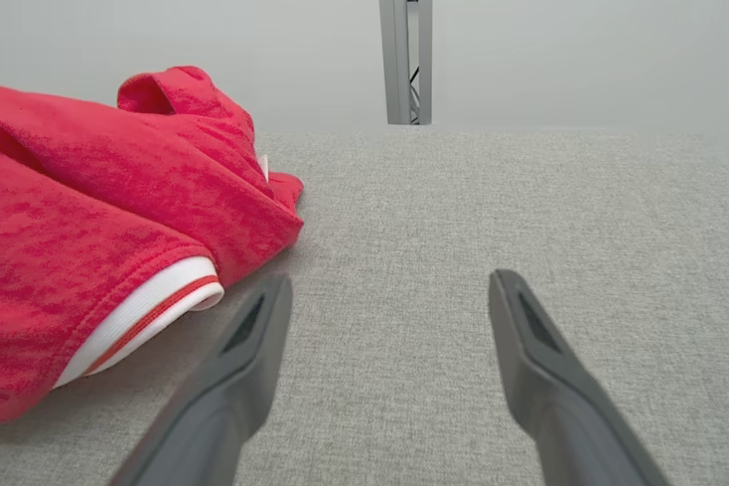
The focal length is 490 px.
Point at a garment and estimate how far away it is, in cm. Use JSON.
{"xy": [17, 243], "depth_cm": 15.2}
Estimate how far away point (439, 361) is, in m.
0.198
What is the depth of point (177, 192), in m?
0.195
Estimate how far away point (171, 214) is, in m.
0.193
